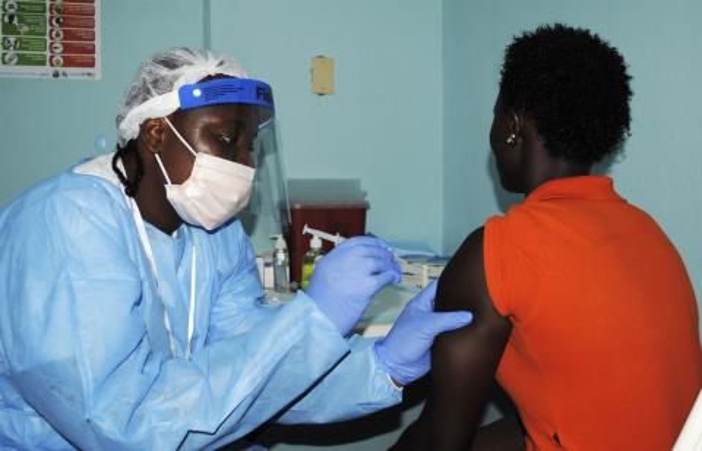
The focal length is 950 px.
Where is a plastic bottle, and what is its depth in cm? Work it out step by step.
Pixel: (281, 265)
Opposite edges: (280, 235), (281, 292)
Size in the image = sqrt((281 - 280)**2 + (292 - 235)**2) = 57 px
Physical size ~ 11.7 cm
Distance = focal length * physical size / size in the image = 950 * 11.7 / 57 = 195.0 cm
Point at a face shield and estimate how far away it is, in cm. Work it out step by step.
Pixel: (262, 145)
Opposite edges: (182, 85), (288, 224)
Size in the image = sqrt((288 - 182)**2 + (224 - 85)**2) = 175 px
Physical size ~ 28.1 cm
Distance = focal length * physical size / size in the image = 950 * 28.1 / 175 = 152.5 cm
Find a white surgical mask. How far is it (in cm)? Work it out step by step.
Pixel: (209, 189)
Opposite edges: (164, 176), (247, 199)
Size in the image = sqrt((247 - 164)**2 + (199 - 176)**2) = 86 px
Physical size ~ 12.6 cm
Distance = focal length * physical size / size in the image = 950 * 12.6 / 86 = 139.2 cm
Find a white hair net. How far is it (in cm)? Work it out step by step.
Pixel: (167, 84)
Opposite edges: (117, 119), (225, 56)
Size in the image = sqrt((225 - 117)**2 + (119 - 56)**2) = 125 px
Physical size ~ 18.2 cm
Distance = focal length * physical size / size in the image = 950 * 18.2 / 125 = 138.3 cm
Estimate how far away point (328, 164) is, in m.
2.136
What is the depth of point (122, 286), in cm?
125.6
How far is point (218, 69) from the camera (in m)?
1.404
